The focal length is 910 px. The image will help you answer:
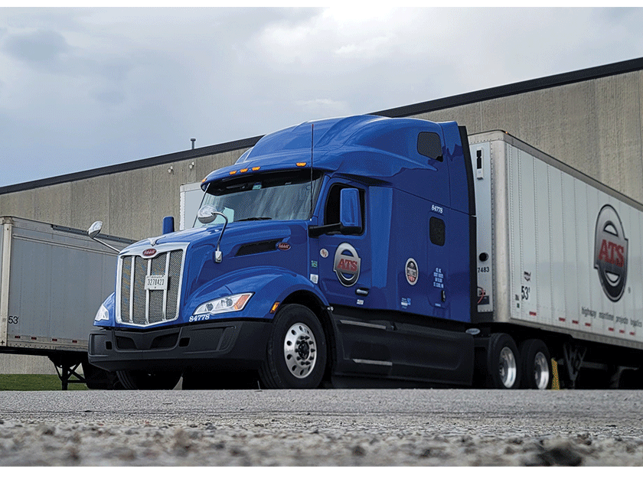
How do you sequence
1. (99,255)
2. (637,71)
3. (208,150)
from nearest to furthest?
(99,255) → (637,71) → (208,150)

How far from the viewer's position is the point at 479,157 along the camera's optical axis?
12400 mm

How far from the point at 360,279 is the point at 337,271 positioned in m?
0.38

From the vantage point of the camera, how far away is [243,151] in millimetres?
27772

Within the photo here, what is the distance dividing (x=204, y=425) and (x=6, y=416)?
1.69 metres

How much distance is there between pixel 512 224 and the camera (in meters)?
12.2

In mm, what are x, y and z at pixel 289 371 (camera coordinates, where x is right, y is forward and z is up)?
(-317, 9177, -1307)

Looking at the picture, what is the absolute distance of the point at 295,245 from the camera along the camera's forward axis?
975 centimetres

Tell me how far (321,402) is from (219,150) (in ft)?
74.2

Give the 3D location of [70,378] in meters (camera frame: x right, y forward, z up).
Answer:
(-5.23, 19.43, -2.87)

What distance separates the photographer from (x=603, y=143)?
24010mm

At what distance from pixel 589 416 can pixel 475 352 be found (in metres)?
6.22

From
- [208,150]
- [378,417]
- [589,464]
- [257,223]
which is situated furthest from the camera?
[208,150]

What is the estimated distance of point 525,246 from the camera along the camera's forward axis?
491 inches

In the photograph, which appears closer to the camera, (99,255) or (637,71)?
(99,255)

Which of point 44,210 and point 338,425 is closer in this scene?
point 338,425

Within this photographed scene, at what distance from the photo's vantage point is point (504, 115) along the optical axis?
992 inches

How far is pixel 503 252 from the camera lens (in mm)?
12009

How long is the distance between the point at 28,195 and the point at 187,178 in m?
5.00

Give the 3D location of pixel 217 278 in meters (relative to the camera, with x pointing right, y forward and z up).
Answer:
(-1.07, 9.50, -0.38)

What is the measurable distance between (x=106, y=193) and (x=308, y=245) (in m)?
20.8

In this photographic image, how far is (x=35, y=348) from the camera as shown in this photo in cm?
1556

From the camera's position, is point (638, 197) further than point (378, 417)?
Yes
